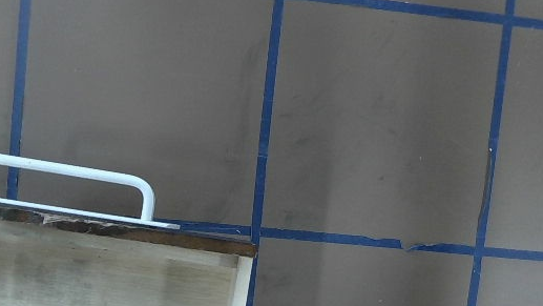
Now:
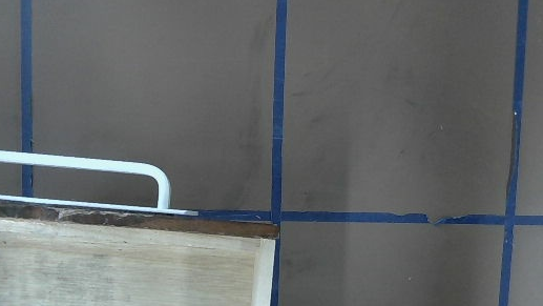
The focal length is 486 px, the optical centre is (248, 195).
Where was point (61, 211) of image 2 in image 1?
[46, 217]
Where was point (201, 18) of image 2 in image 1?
[196, 34]
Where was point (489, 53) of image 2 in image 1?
[470, 90]
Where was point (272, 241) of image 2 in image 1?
[250, 259]
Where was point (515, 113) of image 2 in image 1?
[490, 149]
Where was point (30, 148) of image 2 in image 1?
[18, 152]
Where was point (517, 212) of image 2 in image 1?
[486, 244]
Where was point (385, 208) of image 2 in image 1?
[362, 231]
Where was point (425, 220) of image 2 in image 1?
[399, 245]
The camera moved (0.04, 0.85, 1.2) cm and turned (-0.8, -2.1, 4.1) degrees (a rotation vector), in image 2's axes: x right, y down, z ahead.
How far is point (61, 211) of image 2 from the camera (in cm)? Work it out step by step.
Match in image 1: (46, 217)
Lens distortion: small
Without the rotation = (46, 217) rotated by (0.8, 2.1, -4.1) degrees = (69, 223)
Parallax in y = 223 - 211 = 12 px
Pixels from centre = 223 - 195 = 28 px
Depth = (focal length * move down - pixels from centre * move ahead) / parallax = (486 * 0.85 - 28 * 1.2) / 12 = (413.1 - 33.6) / 12 = 379.5 / 12 = 31.6 cm
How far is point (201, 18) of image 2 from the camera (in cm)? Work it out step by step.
Match in image 1: (196, 34)
Lens distortion: small
Without the rotation = (196, 34) rotated by (0.8, 2.1, -4.1) degrees = (202, 31)
Parallax in y = 31 - 18 = 13 px
Pixels from centre = 31 - 195 = -164 px
Depth = (focal length * move down - pixels from centre * move ahead) / parallax = (486 * 0.85 - (-164) * 1.2) / 13 = (413.1 - (-196.8)) / 13 = 609.9 / 13 = 46.9 cm
